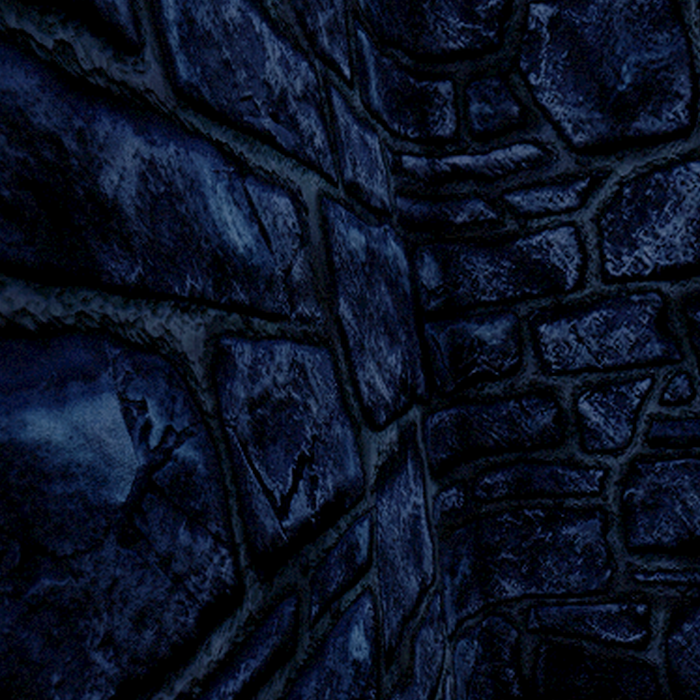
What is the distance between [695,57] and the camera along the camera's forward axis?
291cm

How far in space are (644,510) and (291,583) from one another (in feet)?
7.84

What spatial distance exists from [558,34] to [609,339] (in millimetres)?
1532

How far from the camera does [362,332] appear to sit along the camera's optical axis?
2214 millimetres

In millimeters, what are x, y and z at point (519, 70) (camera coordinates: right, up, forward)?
(880, 1403, 3197)

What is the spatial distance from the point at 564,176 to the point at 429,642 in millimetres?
2397

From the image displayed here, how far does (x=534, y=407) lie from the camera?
322 cm

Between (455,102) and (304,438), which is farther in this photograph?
(455,102)

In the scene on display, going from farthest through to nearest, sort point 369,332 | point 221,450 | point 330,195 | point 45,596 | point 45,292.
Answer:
point 369,332, point 330,195, point 221,450, point 45,292, point 45,596

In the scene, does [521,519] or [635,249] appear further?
[521,519]

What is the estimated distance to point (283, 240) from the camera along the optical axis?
1.71 m

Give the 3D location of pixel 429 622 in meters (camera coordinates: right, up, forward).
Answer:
(0.35, -1.22, 2.52)

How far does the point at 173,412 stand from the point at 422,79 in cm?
268

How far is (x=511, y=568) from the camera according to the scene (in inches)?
128

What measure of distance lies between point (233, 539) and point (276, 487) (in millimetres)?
223

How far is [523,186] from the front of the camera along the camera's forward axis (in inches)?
126

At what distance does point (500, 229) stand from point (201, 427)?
245 cm

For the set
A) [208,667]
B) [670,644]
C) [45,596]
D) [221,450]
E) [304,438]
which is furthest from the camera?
[670,644]

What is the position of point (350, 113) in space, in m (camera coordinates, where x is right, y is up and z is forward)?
(0.02, 0.89, 2.46)

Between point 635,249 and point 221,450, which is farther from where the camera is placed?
point 635,249

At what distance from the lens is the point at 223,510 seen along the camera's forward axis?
48.7 inches

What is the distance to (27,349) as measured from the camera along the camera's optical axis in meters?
0.88

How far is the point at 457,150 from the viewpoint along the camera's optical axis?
3.26 metres
